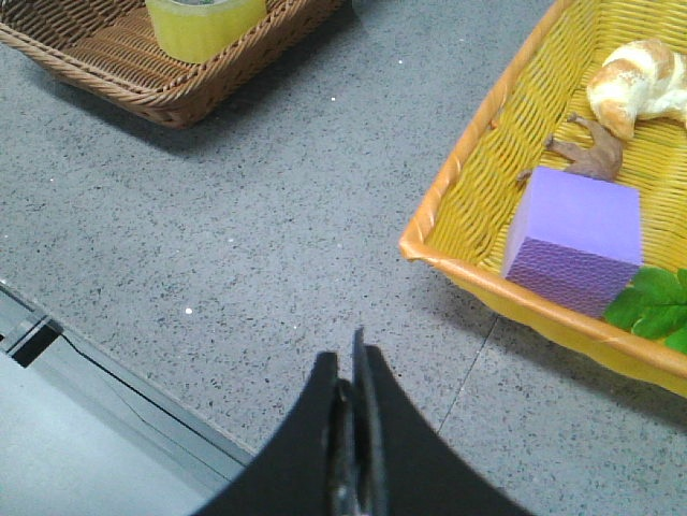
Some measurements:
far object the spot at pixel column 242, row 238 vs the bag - not in this picture
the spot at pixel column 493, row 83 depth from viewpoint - 50 cm
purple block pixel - column 574, row 242
